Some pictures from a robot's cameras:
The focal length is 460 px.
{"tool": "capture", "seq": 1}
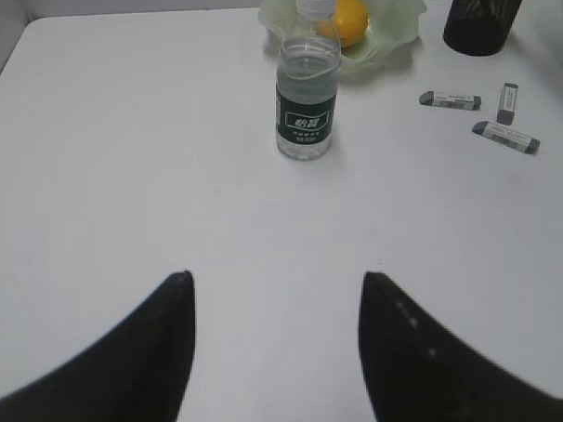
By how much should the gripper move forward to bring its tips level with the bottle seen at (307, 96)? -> 31.8 cm.
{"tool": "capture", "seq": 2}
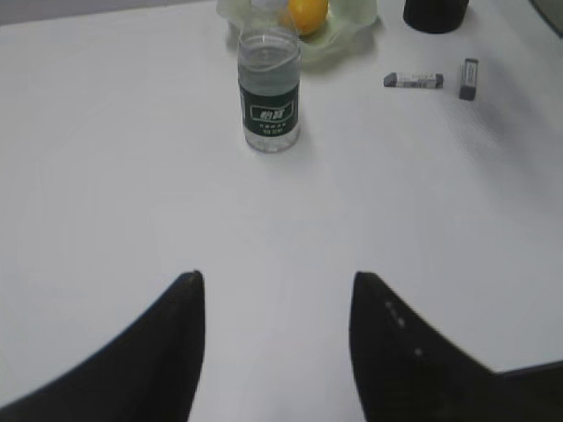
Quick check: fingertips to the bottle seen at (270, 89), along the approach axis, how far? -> 31.9 cm.
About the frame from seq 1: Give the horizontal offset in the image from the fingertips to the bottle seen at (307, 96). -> Right 3.3 cm.
